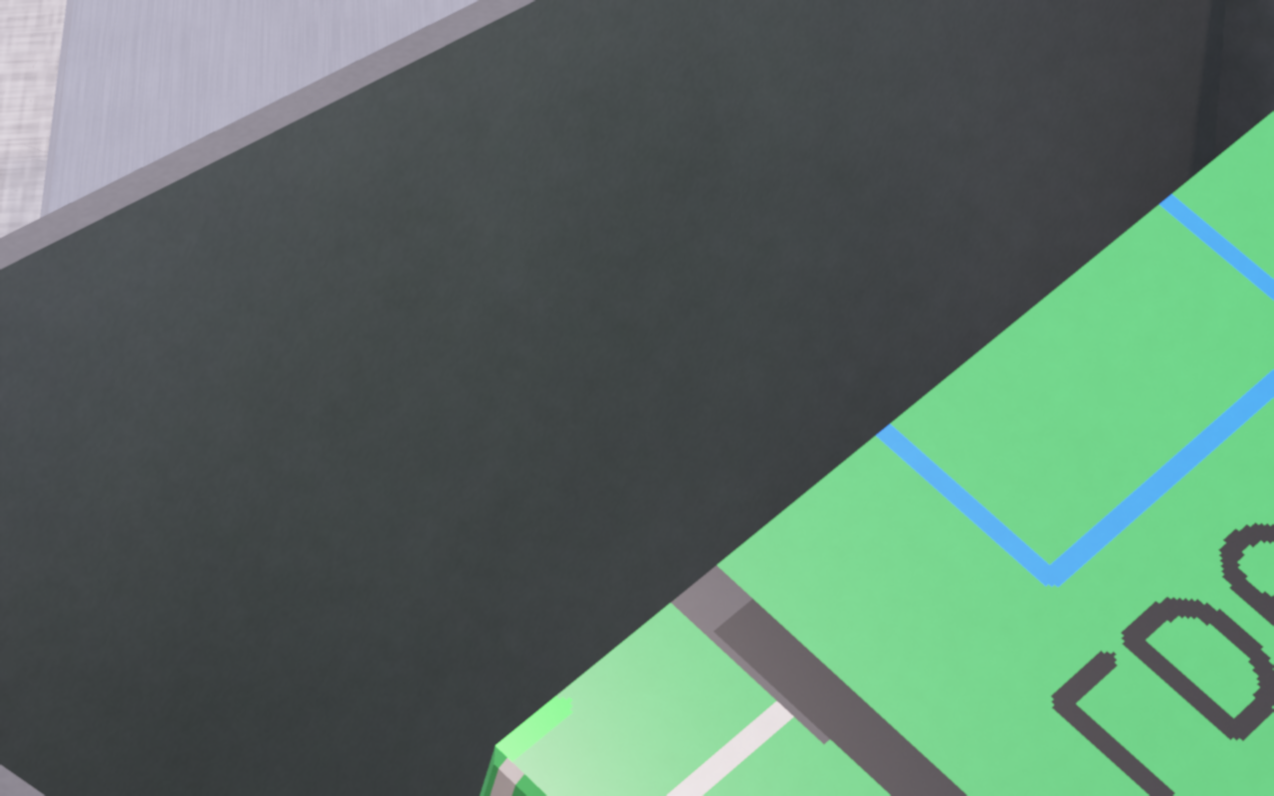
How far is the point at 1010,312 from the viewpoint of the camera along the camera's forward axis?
0.495 m

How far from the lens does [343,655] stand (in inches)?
16.44

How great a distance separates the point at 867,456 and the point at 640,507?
0.492 ft

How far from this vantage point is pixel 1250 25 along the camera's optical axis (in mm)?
504

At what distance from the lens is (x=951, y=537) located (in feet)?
0.976

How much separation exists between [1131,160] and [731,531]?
0.083 m

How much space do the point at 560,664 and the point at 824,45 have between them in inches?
3.22

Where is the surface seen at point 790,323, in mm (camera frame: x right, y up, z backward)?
(19, 9, -458)

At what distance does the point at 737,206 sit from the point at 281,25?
1.080 ft

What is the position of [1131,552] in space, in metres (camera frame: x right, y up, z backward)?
(0.040, -0.013, -0.300)

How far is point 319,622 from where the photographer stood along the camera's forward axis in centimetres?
41.2

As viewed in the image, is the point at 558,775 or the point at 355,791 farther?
the point at 355,791

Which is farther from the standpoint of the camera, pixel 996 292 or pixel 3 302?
pixel 996 292

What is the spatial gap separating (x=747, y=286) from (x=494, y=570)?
0.048 metres

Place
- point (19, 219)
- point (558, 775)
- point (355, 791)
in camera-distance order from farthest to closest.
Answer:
point (19, 219) → point (355, 791) → point (558, 775)

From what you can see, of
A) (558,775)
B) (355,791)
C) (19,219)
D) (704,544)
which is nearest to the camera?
(558,775)

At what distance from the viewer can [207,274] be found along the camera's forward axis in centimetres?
37.7

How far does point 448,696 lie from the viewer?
43.5cm

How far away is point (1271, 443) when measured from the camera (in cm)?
30.9

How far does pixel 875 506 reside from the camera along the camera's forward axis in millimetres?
298

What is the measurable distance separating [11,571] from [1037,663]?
0.409 ft

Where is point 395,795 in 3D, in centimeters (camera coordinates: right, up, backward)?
(-2.9, -4.7, -43.5)
